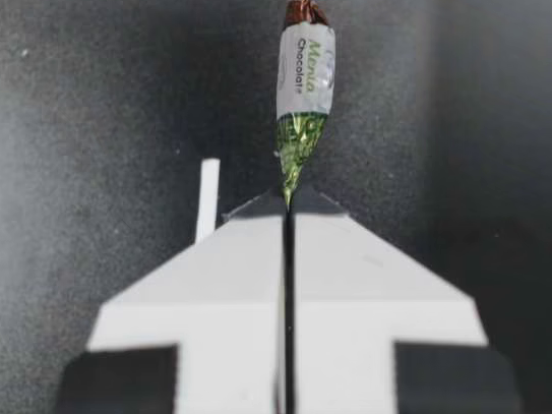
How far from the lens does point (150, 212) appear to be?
1.122 feet

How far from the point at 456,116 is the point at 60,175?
0.730 ft

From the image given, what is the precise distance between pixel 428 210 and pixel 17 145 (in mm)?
224

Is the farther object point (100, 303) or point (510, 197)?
point (510, 197)

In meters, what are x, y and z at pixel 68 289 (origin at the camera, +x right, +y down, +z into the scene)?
(-0.106, 0.042, 0.330)

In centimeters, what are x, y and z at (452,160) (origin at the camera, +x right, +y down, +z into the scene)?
(10.1, -2.7, 36.9)

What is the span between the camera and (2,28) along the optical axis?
13.70 inches

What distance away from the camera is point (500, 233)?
36.5 centimetres

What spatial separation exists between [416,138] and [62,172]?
0.194 m

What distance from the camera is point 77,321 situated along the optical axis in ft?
1.076

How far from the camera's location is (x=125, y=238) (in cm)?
33.8

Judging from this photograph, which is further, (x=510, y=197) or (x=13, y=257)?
(x=510, y=197)

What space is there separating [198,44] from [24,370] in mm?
194

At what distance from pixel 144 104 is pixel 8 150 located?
2.92 inches

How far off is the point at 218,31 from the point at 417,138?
5.02 inches

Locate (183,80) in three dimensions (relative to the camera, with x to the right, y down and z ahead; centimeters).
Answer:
(-5.1, -6.9, 35.6)

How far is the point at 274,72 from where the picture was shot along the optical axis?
36.3 cm

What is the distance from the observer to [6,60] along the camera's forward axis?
0.346 meters

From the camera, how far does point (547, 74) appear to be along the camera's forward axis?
0.386m

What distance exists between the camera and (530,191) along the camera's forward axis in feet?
1.219
